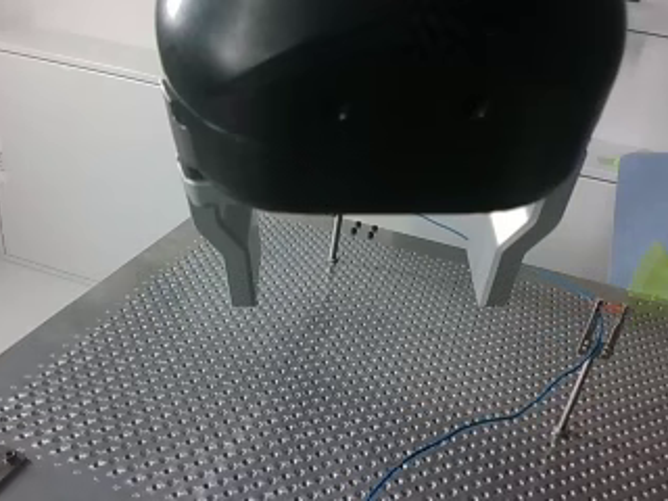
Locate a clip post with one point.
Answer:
(585, 376)

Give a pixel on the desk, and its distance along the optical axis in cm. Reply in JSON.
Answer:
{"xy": [182, 397], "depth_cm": 65.6}

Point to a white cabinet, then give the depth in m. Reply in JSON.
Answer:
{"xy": [78, 157], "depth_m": 1.820}

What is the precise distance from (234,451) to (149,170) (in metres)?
1.306

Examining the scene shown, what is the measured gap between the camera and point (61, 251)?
199.8 cm

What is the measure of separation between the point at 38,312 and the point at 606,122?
1.647 m

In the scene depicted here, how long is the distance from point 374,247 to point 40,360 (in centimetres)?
53.6

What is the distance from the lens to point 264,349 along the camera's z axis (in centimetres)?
74.9

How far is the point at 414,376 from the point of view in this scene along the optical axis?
74.4 cm

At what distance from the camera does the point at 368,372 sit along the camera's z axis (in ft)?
2.418

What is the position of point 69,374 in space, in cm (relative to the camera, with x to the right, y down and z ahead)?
(-27.9, 13.1, 66.1)

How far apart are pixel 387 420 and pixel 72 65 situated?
1434 mm

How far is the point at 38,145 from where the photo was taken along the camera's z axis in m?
1.846

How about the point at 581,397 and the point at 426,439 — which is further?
the point at 581,397

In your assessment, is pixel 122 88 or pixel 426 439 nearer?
pixel 426 439

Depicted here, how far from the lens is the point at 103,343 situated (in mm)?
716

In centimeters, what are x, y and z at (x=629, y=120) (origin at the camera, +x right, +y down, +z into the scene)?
(69.9, -30.8, 153.7)

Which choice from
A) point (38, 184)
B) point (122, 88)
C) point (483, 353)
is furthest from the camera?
point (38, 184)

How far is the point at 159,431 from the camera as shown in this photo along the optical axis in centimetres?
60.9

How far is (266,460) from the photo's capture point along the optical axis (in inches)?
23.48
